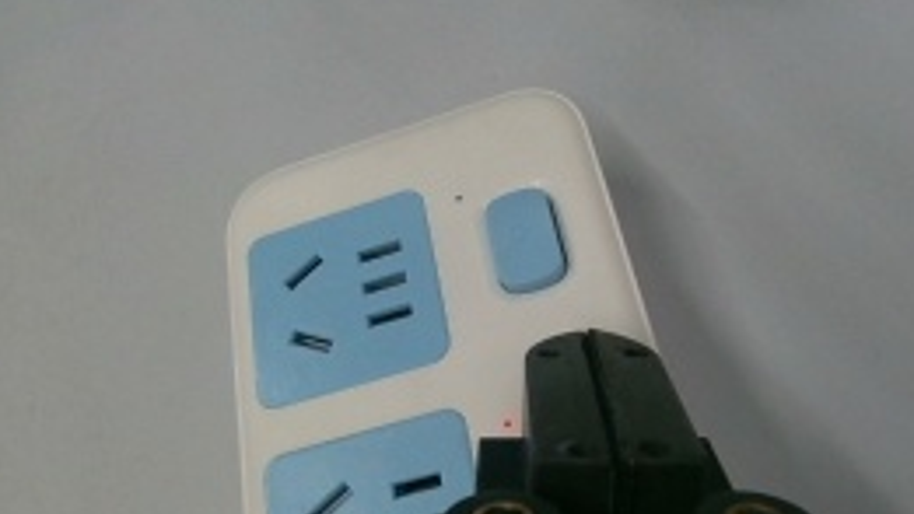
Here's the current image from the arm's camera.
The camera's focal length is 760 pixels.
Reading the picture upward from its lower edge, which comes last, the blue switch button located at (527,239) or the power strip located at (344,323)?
the blue switch button
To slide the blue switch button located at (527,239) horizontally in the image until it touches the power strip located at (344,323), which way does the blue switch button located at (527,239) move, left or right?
left
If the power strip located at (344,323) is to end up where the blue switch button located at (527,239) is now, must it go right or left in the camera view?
right
